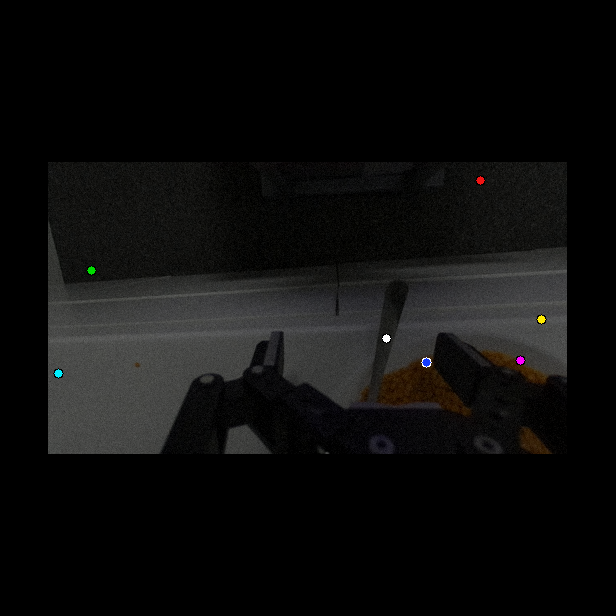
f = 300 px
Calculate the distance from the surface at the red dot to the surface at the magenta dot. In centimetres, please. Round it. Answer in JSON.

{"estimate_cm": 98}

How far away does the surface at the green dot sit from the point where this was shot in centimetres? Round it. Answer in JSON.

{"estimate_cm": 115}

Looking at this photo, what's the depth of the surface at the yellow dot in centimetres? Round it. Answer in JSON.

{"estimate_cm": 19}

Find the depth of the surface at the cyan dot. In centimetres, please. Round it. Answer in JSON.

{"estimate_cm": 24}

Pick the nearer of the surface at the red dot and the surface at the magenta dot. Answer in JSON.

{"estimate": "surface at the magenta dot"}

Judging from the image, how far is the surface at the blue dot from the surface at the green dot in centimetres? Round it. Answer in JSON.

{"estimate_cm": 135}

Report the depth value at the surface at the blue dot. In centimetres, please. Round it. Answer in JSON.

{"estimate_cm": 20}

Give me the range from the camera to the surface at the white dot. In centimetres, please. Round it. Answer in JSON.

{"estimate_cm": 18}

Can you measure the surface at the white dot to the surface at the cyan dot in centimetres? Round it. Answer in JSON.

{"estimate_cm": 26}

